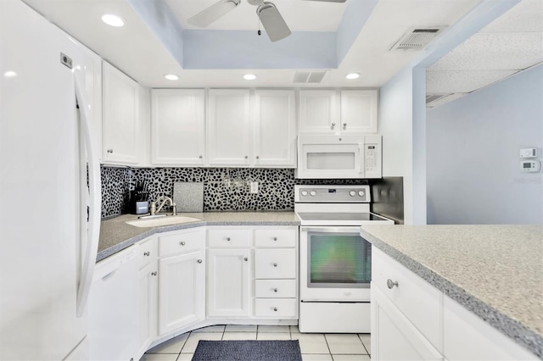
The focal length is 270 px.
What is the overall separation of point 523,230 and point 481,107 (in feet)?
9.06

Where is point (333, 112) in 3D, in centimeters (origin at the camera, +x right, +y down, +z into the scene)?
(60, -67, 264)

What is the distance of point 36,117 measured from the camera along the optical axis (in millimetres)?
712

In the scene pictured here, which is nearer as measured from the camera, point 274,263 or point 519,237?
point 519,237

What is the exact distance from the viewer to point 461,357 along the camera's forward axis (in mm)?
602

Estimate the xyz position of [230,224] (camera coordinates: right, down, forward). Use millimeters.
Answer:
(-344, 373, 2254)

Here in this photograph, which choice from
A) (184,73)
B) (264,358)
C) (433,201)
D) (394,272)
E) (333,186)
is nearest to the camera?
(394,272)

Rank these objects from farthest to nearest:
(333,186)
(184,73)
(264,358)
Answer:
(333,186), (184,73), (264,358)

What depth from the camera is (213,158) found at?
2625mm

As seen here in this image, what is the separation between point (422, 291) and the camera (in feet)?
2.50

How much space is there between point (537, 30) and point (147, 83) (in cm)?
294

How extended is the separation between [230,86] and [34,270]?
2.21 meters

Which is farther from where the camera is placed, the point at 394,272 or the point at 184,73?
the point at 184,73

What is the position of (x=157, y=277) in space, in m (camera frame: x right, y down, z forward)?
(-0.85, 0.72, 2.00)

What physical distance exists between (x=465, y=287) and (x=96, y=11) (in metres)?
1.93

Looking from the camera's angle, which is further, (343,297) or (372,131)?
(372,131)

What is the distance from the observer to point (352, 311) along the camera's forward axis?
2191 millimetres

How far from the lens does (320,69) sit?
2.23 meters

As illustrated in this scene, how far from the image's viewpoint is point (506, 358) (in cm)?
49

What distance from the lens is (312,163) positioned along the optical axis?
2598 millimetres

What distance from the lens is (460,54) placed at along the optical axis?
2037 millimetres

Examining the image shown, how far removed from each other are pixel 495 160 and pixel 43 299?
4.03 m

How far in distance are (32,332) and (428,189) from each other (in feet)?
15.9
